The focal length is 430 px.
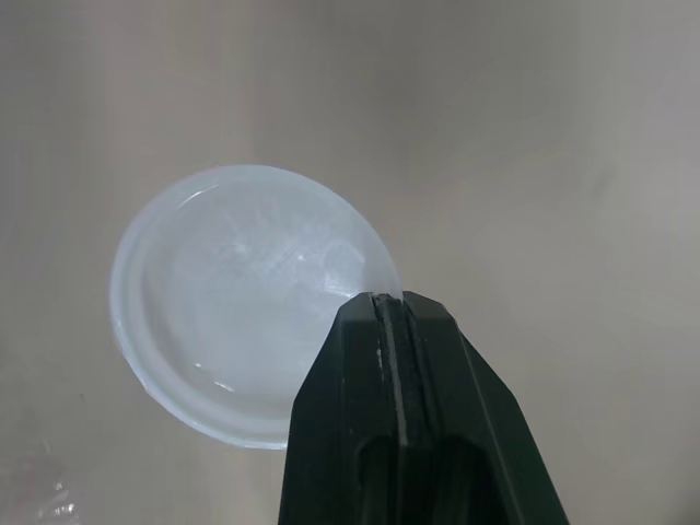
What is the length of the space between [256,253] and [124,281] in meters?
0.032

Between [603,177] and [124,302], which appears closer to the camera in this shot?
[124,302]

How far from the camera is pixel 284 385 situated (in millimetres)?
112

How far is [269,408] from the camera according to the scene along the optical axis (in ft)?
0.364

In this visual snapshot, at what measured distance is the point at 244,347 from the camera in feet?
0.364

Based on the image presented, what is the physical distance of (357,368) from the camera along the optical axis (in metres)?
0.065

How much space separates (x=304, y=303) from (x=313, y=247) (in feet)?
0.049

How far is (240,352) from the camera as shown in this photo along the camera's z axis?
0.364 ft

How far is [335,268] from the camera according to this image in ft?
0.353

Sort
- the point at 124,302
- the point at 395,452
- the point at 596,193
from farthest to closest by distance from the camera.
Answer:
the point at 596,193
the point at 124,302
the point at 395,452

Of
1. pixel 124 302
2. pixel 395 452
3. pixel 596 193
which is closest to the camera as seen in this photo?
pixel 395 452

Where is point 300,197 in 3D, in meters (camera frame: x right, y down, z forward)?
(-0.013, -0.017, 0.105)

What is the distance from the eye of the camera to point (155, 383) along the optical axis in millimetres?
104

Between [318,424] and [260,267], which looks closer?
[318,424]

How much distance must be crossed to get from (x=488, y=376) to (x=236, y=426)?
0.069 meters

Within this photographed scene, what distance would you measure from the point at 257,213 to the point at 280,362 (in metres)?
0.039

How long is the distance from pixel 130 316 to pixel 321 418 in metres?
0.065

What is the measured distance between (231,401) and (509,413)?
0.073 meters

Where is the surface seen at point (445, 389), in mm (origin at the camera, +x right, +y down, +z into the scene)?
(13, 18, 61)

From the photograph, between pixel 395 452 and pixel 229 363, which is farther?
pixel 229 363

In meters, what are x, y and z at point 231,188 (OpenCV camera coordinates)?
(-0.029, -0.019, 0.104)

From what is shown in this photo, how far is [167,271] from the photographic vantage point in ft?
0.348

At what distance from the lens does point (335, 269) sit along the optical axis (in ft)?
0.353
